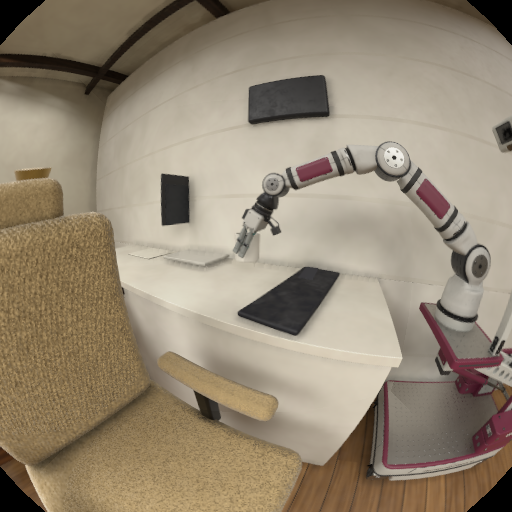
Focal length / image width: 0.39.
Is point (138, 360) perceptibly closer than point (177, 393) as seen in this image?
Yes

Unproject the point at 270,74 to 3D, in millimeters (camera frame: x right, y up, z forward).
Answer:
(80, 1003, 779)

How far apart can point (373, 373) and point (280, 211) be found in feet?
2.58

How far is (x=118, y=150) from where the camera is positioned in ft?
4.89

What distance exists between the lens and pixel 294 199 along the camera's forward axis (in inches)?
35.71

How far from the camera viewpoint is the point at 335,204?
0.83 meters

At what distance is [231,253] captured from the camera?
1126mm

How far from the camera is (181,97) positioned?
1050mm

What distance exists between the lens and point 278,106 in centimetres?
78.9

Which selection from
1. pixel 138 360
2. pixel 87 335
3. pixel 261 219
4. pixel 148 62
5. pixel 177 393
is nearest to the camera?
pixel 87 335

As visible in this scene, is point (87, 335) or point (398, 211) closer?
point (87, 335)

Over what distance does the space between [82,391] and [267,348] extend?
0.47m

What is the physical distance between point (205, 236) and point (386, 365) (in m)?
1.10

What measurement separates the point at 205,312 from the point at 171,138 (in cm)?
125.0

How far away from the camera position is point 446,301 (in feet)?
1.29

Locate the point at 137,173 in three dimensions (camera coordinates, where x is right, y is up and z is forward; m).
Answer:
(-1.005, 0.700, 1.388)

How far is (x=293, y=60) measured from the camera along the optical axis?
70.3 centimetres

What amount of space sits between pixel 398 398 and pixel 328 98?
4.952 ft

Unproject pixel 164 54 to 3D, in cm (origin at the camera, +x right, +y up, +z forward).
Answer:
(-85.3, 187.7, 102.8)

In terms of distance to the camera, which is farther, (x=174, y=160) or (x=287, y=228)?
(x=174, y=160)

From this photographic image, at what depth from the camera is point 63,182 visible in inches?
58.77

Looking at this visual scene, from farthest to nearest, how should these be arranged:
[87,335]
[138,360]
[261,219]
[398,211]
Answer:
[398,211]
[261,219]
[138,360]
[87,335]

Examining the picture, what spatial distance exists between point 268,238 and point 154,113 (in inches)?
55.37
